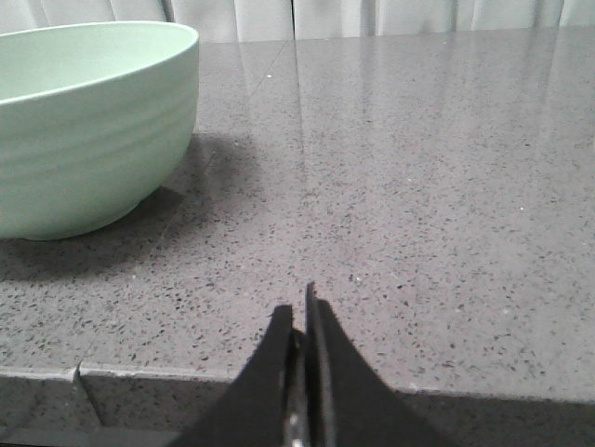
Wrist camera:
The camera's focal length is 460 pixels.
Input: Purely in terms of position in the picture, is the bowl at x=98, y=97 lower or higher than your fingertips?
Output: higher
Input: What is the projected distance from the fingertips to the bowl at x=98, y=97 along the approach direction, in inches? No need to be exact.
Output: 4 inches
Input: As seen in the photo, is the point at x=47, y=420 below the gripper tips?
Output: yes
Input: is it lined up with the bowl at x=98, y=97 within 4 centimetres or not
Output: no
